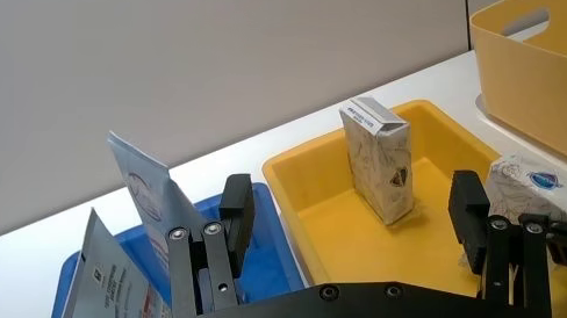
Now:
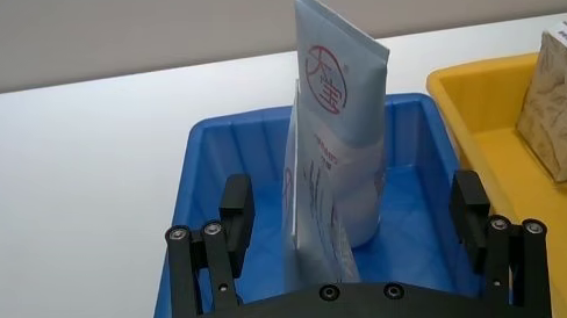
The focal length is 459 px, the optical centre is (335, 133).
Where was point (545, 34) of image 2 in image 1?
[341, 111]
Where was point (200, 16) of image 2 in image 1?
[70, 160]
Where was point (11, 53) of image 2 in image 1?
out of view
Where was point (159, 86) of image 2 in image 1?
[43, 231]
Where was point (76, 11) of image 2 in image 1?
out of view
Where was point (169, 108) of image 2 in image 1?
[53, 249]
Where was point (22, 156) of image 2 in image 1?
out of view
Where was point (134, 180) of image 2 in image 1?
out of view
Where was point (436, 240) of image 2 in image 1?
hidden
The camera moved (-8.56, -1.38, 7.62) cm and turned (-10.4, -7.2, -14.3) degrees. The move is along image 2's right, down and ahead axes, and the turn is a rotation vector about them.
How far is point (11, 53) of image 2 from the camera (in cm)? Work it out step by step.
Match in image 1: out of view, so can't triangulate
Depth ~ 45.6 cm
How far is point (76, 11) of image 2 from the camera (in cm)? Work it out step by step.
Match in image 1: out of view, so can't triangulate
Depth ~ 43.9 cm
